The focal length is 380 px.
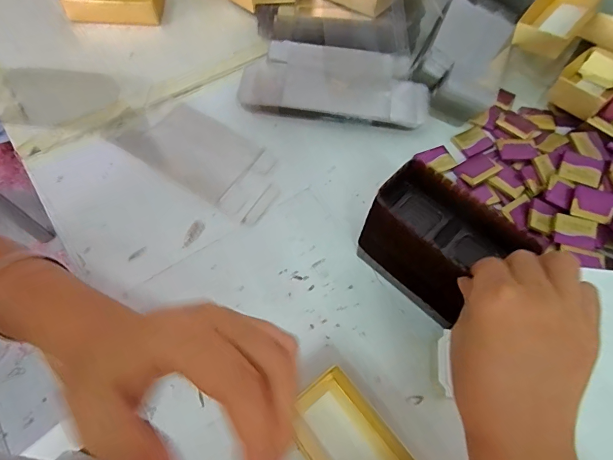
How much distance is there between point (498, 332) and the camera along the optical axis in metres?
0.192

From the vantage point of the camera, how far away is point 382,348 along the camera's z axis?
13.06 inches

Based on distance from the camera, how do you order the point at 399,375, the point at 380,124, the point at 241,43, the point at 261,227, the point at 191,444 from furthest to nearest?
1. the point at 241,43
2. the point at 380,124
3. the point at 261,227
4. the point at 399,375
5. the point at 191,444

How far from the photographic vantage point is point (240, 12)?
523mm

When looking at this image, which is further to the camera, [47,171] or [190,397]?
[47,171]

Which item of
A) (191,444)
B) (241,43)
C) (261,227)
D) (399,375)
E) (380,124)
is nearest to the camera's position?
(191,444)

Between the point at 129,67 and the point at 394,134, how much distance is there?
1.080 feet

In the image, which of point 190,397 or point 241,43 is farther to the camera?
point 241,43

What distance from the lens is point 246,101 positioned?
0.422m

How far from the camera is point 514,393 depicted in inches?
7.32

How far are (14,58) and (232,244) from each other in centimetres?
37.0

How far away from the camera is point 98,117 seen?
0.430 meters

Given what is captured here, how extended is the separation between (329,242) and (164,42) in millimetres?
348

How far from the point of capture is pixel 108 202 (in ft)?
1.260

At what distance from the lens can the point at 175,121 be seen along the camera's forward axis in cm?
42.7

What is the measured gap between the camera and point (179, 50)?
1.597 feet

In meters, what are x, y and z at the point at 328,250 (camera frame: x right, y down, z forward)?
(0.021, 0.020, 0.370)

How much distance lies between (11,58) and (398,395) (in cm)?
57.4

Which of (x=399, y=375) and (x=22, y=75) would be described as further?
(x=22, y=75)

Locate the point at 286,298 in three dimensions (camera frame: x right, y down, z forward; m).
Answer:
(-0.018, 0.062, 0.345)

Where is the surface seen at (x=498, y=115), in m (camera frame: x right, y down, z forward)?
(0.226, -0.134, 0.447)

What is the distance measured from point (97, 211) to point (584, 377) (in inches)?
15.93

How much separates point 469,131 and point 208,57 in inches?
13.09
